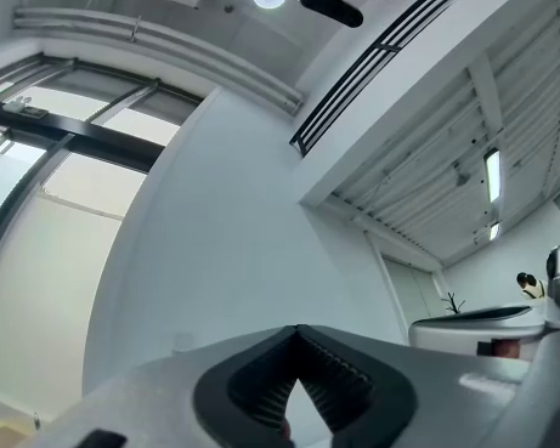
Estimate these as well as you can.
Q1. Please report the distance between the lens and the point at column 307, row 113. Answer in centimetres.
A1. ~262.3 centimetres

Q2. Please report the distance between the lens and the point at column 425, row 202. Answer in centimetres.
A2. ~206.0 centimetres

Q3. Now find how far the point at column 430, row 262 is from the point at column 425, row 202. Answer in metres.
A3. ~2.299 metres

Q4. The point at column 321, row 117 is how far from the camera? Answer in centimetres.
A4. ~203.0 centimetres

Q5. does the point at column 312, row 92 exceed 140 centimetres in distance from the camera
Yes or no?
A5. yes

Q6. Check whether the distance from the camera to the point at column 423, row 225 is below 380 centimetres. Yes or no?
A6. yes

